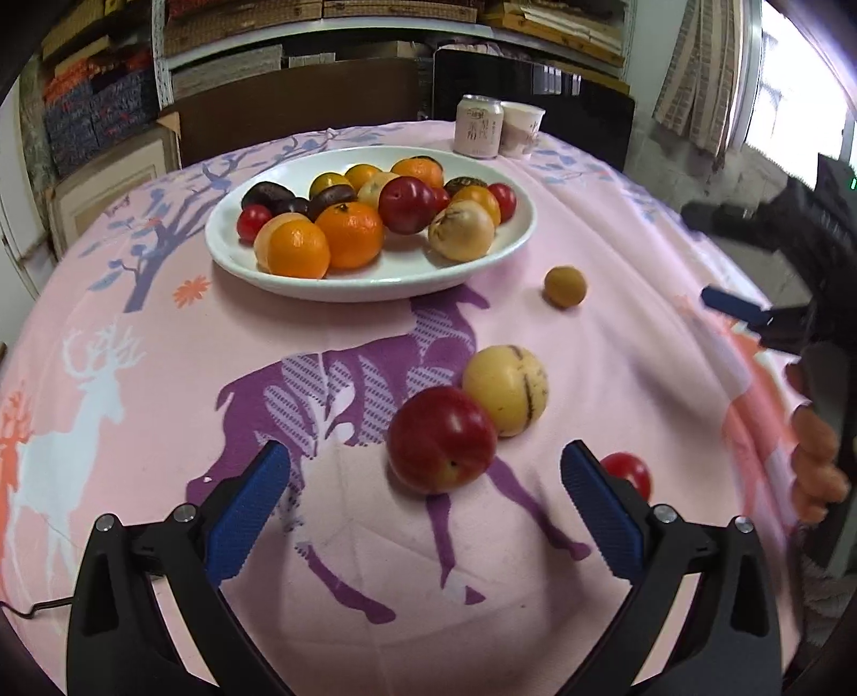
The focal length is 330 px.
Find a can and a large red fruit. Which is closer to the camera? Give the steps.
Can: pixel (480, 114), depth ≈ 34.9 cm
Large red fruit: pixel (442, 438), depth ≈ 10.9 cm
Depths: 10.9 < 34.9
Answer: large red fruit
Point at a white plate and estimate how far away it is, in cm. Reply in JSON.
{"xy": [370, 284], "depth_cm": 15.0}
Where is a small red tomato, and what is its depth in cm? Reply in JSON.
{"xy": [504, 194], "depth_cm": 23.3}
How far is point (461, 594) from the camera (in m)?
0.101
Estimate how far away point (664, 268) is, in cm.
23.5
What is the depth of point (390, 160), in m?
0.307
